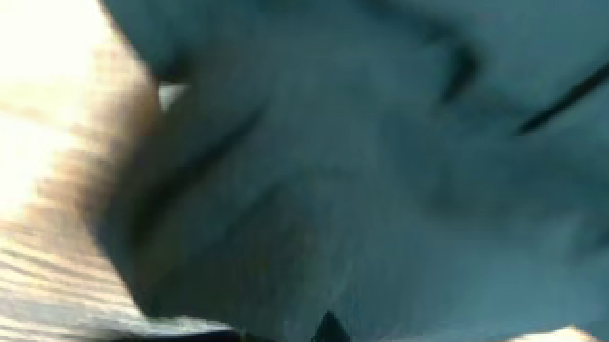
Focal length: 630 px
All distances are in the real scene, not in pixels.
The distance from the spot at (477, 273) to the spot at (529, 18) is 0.116m.
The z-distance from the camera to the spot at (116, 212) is 0.251m.
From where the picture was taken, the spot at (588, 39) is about 0.283m away.
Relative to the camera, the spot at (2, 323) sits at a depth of 0.246m.
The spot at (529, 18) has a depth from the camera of 0.275m.
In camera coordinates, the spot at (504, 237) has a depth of 0.265m.
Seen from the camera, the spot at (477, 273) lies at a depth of 0.258m.
